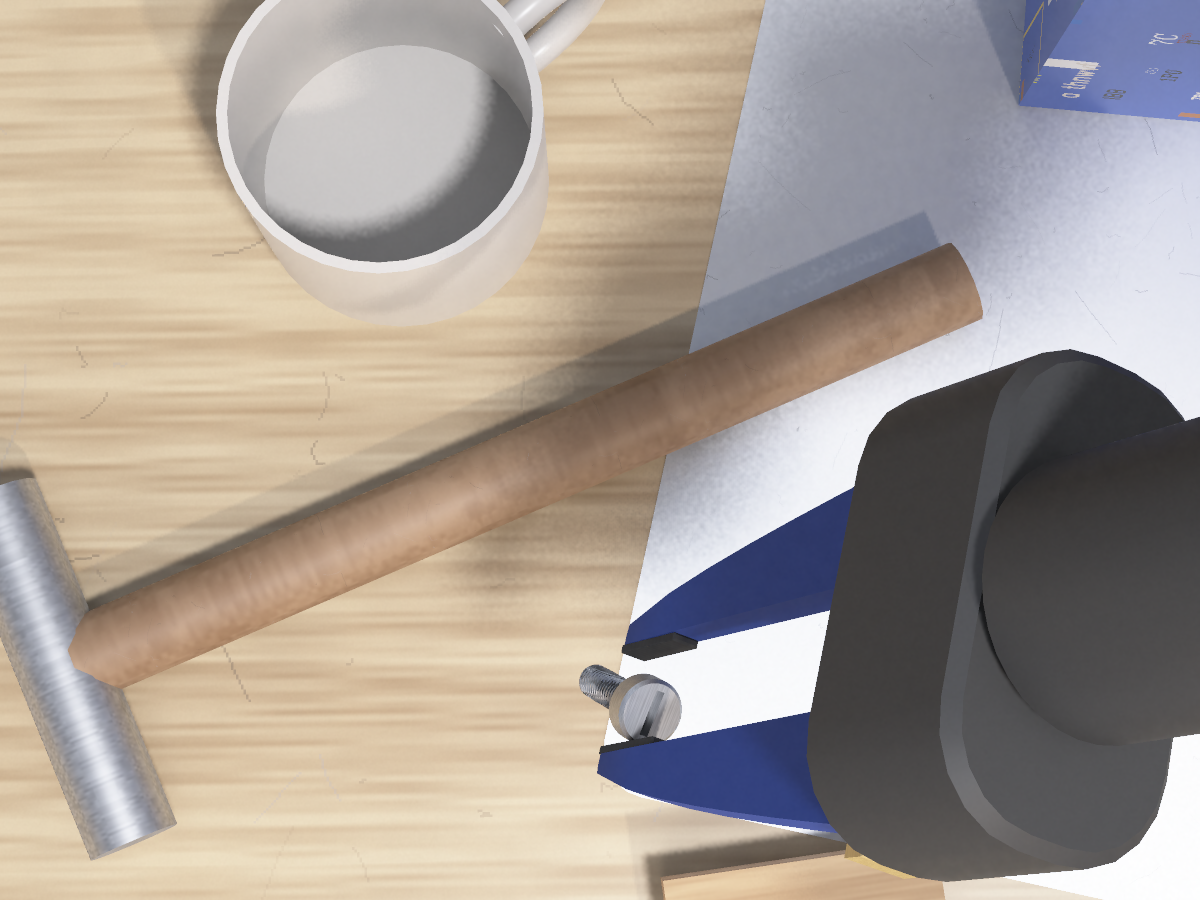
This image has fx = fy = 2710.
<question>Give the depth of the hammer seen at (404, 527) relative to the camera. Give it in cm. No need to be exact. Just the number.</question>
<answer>79</answer>
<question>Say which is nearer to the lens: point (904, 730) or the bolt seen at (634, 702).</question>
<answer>point (904, 730)</answer>
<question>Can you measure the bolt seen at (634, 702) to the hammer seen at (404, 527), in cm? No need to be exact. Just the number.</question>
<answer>21</answer>
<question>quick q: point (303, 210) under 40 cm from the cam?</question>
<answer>no</answer>
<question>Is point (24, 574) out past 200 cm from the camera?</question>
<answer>no</answer>
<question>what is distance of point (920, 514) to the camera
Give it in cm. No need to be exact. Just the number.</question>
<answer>48</answer>
